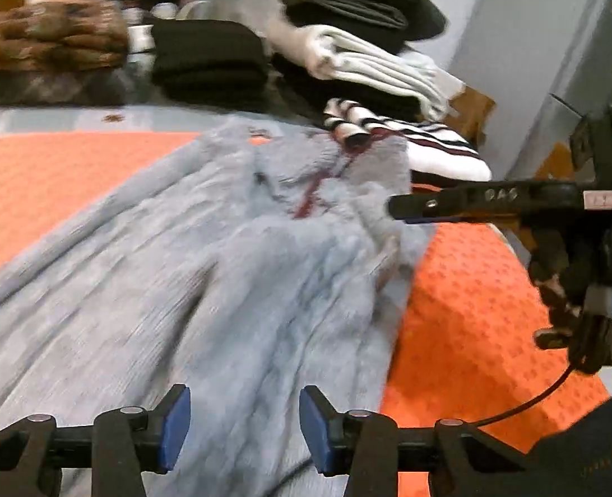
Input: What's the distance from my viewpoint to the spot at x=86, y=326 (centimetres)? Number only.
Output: 19
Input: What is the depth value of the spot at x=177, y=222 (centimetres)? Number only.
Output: 29
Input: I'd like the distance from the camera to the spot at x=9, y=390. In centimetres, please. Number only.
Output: 15
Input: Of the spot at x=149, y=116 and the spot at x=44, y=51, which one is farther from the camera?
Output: spot at x=149, y=116
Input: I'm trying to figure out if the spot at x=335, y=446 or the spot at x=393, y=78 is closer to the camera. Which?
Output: spot at x=335, y=446
